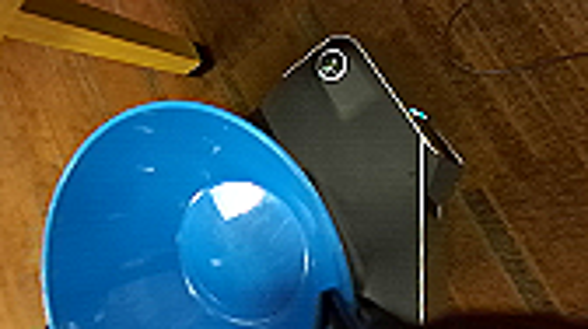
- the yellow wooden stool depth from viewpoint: 65.1 centimeters.
